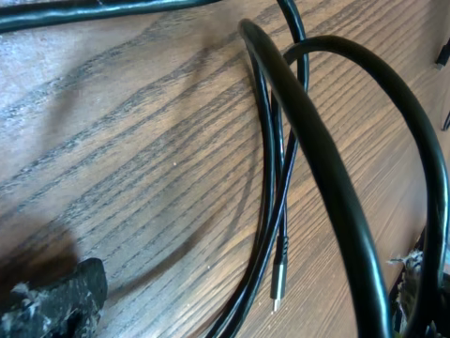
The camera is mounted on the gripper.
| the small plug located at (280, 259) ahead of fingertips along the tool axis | 0.07 metres. |
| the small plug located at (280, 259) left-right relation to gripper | Right. |
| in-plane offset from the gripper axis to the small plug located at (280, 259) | Right: 0.01 metres / down: 0.06 metres. |
